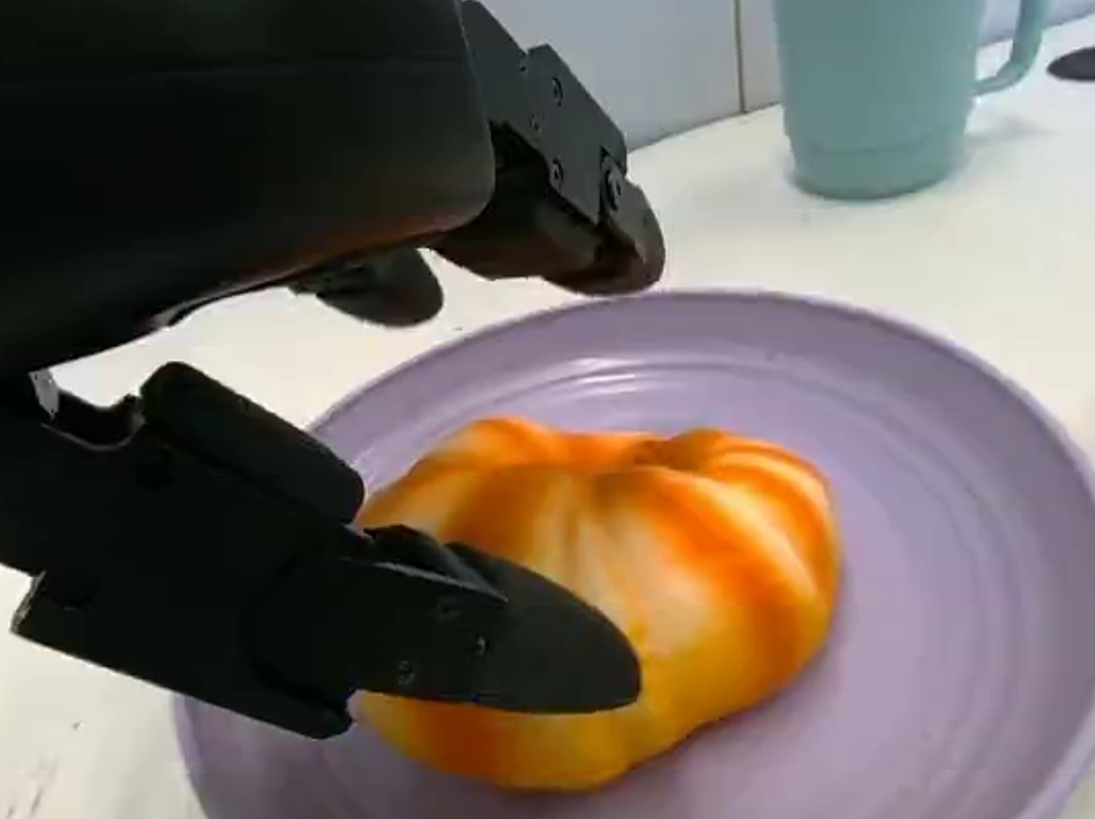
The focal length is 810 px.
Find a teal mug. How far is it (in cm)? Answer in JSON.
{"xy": [896, 46], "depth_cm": 28.6}
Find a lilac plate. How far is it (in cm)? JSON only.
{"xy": [989, 618], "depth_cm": 15.5}
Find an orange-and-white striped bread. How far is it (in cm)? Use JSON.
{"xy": [629, 575], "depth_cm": 14.2}
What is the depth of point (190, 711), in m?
0.164
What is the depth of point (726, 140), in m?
0.417
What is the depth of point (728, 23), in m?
0.413
